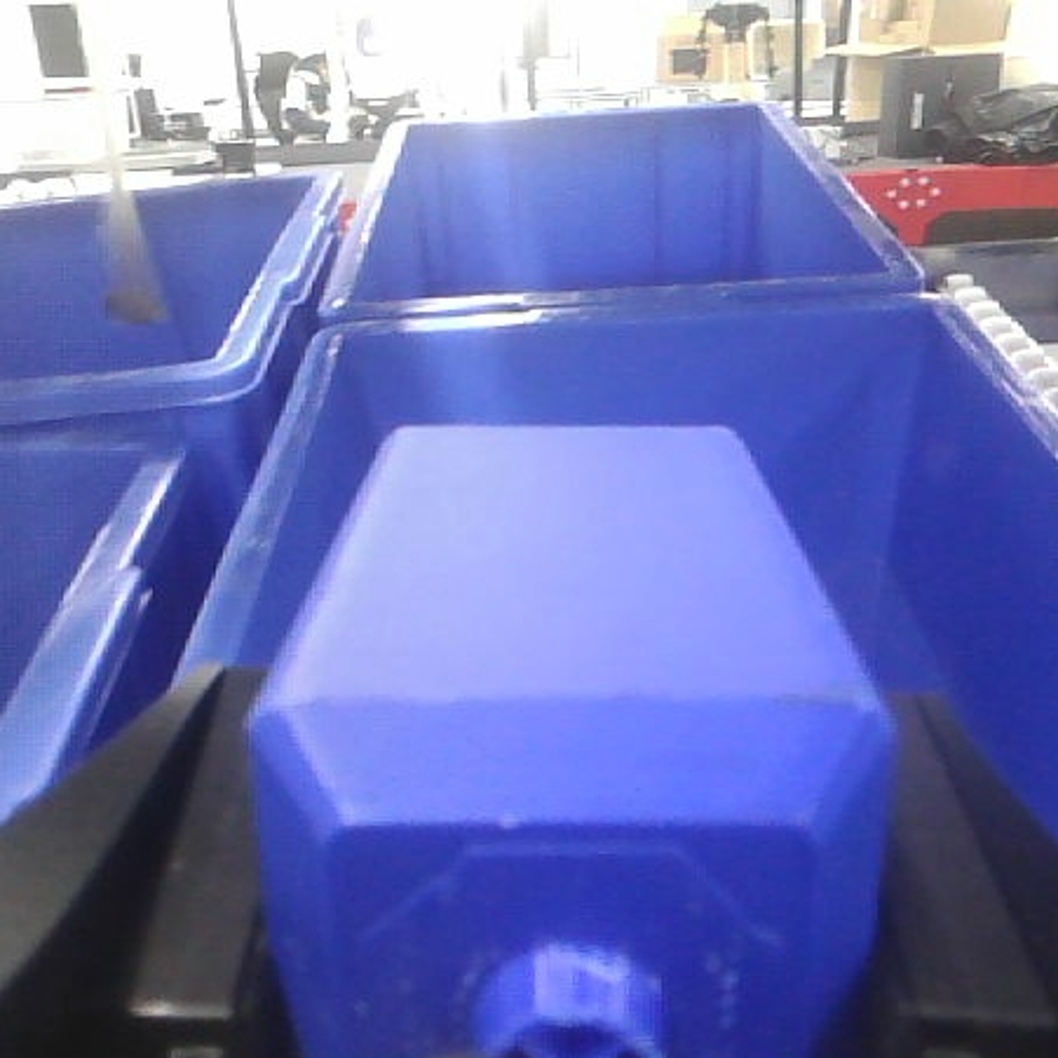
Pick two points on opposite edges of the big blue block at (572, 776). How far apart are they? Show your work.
True size ≈ 4.1 cm
Edges: (259, 776), (887, 776)
Size in the image = 887 - 259 = 628 px
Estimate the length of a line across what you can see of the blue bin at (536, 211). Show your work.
True size ≈ 33.0 cm
Edges: (355, 221), (854, 196)
Size in the image = √((854 - 355)² + (221 - 196)²) = 500 px
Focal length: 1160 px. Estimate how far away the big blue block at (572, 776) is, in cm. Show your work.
Depth = focal length · true size / size in the image = 1160 · 4.1 / 628 = 7.6 cm
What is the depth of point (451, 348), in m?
0.609
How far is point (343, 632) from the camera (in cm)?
8.5
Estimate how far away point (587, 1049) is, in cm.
7.1
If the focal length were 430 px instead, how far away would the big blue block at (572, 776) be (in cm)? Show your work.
Depth = focal length · true size / size in the image = 430 · 4.1 / 628 = 2.8 cm
